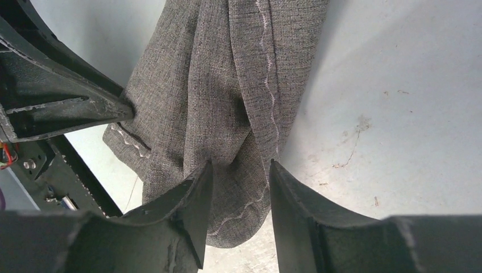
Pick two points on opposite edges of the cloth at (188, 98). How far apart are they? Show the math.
Real size ≈ 13.6 cm
Edges: (129, 81), (290, 128)
Size in pixels = √((290 − 129)² + (128 − 81)²) = 168 px
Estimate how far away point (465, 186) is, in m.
0.149
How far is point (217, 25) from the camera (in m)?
0.151
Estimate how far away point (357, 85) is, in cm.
15.8
